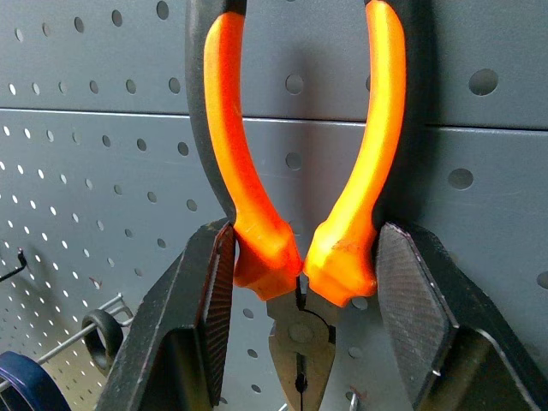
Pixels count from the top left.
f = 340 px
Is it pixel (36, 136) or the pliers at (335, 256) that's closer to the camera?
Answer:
The pliers at (335, 256)
